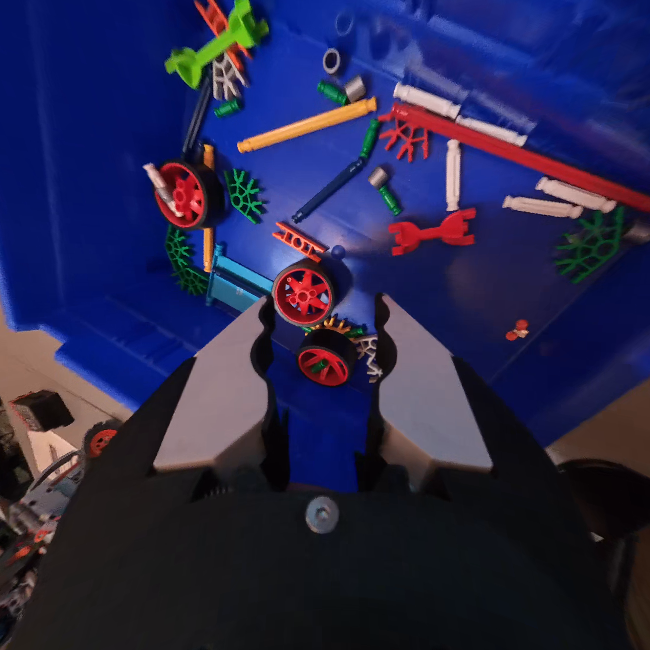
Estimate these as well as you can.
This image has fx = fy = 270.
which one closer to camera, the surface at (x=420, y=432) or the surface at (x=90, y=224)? the surface at (x=420, y=432)
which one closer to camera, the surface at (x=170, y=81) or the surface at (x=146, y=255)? the surface at (x=170, y=81)
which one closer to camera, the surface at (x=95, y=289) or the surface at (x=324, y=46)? the surface at (x=324, y=46)
